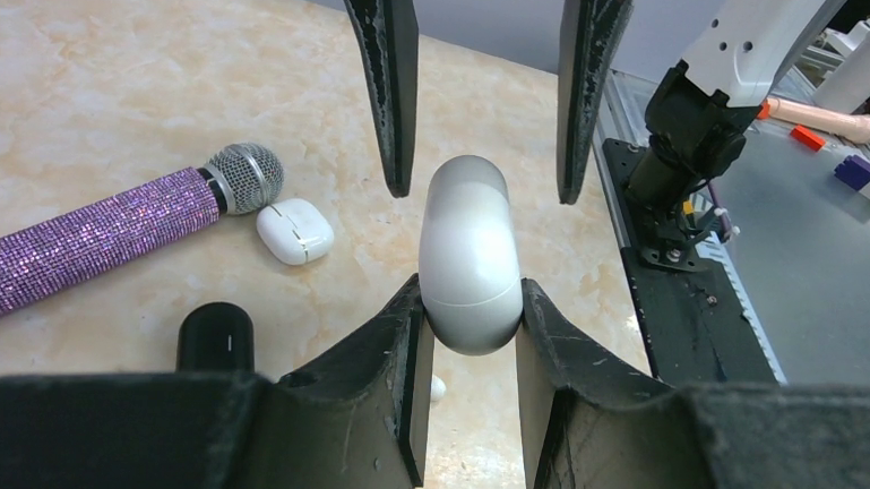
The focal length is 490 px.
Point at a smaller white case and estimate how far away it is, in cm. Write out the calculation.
Pixel: (293, 226)
Edges: (273, 205), (318, 258)
Span in pixels = √((318 - 273)² + (258 - 205)²) = 70 px
Actual span ≈ 5.1 cm
Depth = focal length · actual span / span in pixels = 490 · 5.1 / 70 = 35.7 cm
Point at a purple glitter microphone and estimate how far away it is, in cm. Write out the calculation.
Pixel: (63, 250)
Edges: (113, 196), (138, 256)
Span in pixels = √((138 - 113)² + (256 - 196)²) = 65 px
Actual span ≈ 3.9 cm
Depth = focal length · actual span / span in pixels = 490 · 3.9 / 65 = 29.4 cm
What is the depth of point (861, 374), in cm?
44.6
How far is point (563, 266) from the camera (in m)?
0.43
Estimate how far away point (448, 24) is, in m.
0.70
